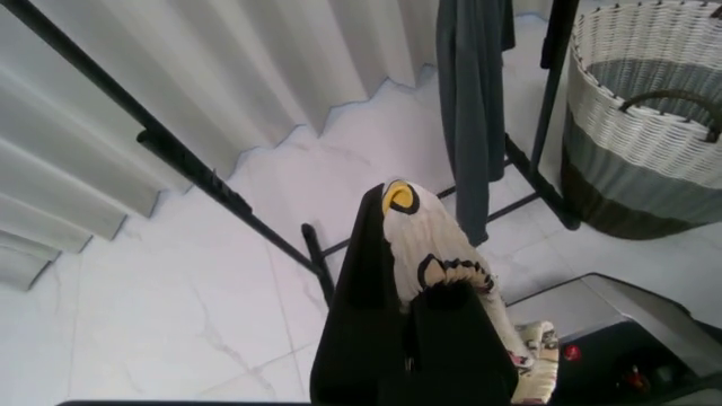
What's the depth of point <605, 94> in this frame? around 669 millimeters
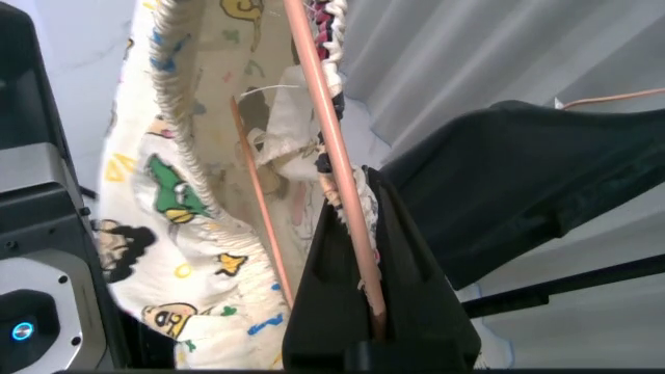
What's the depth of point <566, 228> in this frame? around 553 millimeters
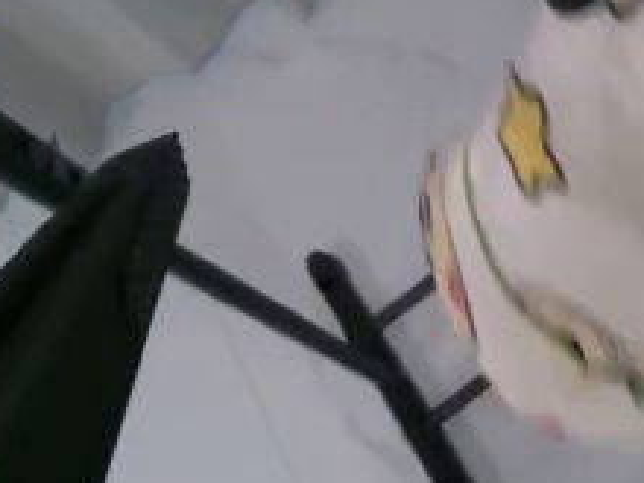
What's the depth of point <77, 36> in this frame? around 1417 millimeters
